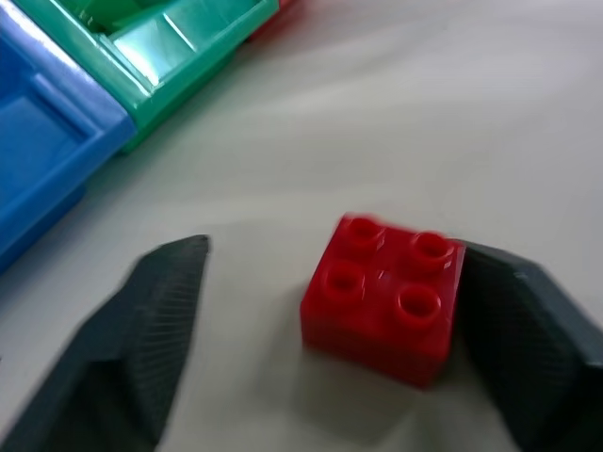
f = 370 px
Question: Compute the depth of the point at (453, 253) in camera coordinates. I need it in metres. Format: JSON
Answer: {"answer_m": 0.09}

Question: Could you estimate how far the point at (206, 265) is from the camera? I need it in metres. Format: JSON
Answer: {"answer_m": 0.11}

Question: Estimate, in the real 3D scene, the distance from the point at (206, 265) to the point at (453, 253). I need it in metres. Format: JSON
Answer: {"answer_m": 0.07}

